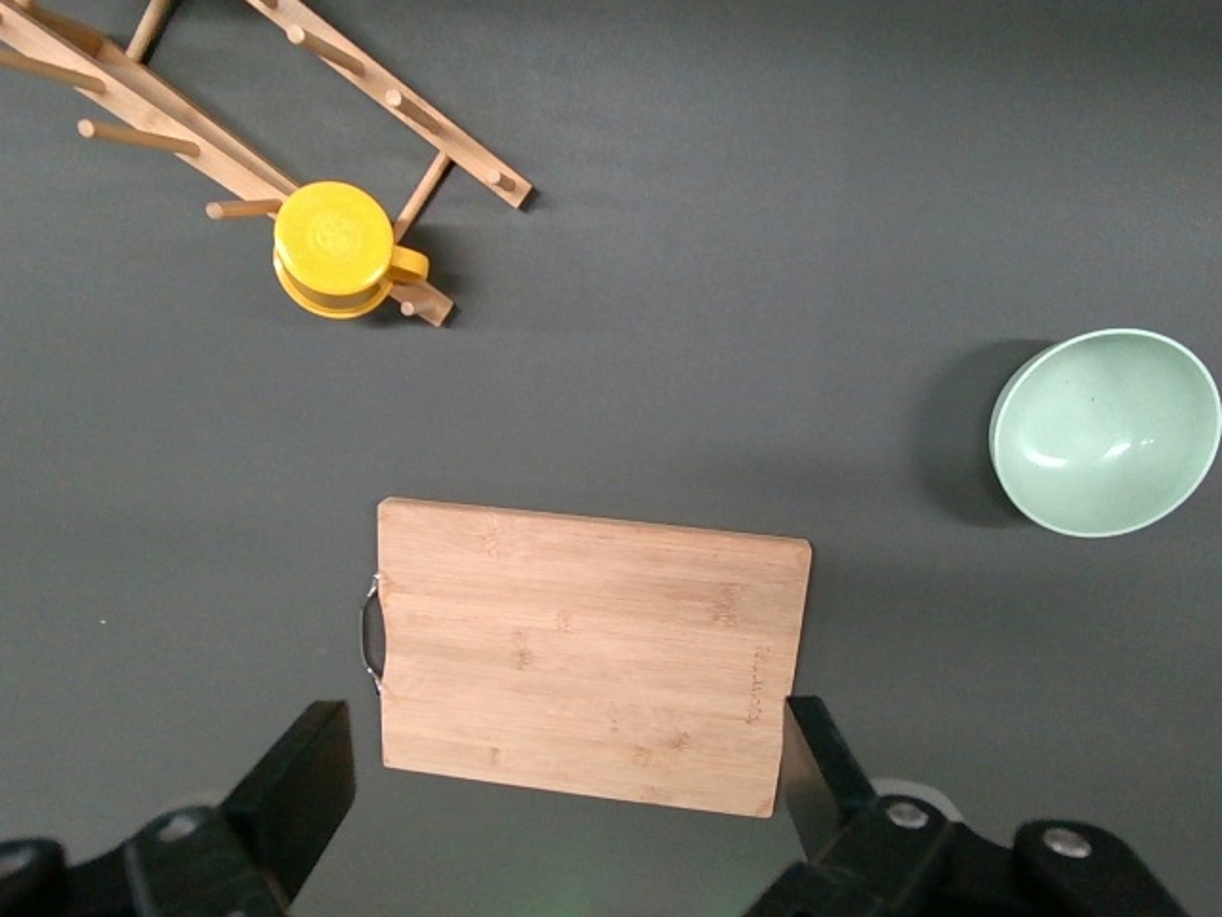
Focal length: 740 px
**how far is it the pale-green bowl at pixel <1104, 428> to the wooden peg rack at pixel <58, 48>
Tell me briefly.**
Around 69.7 centimetres.

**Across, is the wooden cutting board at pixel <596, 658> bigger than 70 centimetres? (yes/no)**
No

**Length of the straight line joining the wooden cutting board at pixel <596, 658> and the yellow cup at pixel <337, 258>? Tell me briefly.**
roughly 34.2 centimetres

